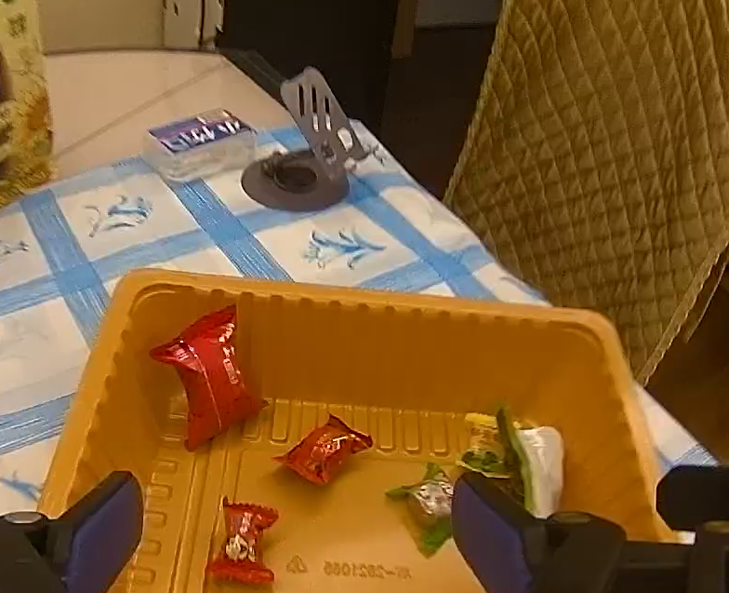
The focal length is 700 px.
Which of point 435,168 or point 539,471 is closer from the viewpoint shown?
point 539,471

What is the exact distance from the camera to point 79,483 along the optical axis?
26.5 cm

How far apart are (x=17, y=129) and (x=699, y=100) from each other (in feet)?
2.31

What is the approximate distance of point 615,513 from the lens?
317mm

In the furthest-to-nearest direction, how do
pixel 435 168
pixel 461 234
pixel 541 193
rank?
pixel 435 168
pixel 541 193
pixel 461 234

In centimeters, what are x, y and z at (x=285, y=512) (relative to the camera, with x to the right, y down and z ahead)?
(-3.8, 10.8, 33.6)

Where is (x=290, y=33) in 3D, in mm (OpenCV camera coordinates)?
(-102, -382, 958)

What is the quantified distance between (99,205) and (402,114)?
2085mm

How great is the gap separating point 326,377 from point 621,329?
0.61 metres

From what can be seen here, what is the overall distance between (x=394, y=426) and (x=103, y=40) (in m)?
1.02

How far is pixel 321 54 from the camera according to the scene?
3.289 feet

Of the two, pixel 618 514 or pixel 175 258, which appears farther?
pixel 175 258

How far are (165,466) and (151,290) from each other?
0.307 feet

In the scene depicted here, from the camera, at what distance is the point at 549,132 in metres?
0.88

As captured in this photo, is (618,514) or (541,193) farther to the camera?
(541,193)

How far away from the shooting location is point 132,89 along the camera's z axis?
0.68m

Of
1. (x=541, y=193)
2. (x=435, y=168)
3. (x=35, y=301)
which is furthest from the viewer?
(x=435, y=168)

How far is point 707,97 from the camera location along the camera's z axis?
70.8 centimetres

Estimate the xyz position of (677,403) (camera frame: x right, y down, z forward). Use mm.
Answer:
(753, 248, 1531)

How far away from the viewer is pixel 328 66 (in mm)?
1023

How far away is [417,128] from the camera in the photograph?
95.99 inches

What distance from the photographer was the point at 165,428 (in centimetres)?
36.1

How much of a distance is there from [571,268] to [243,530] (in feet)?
2.38
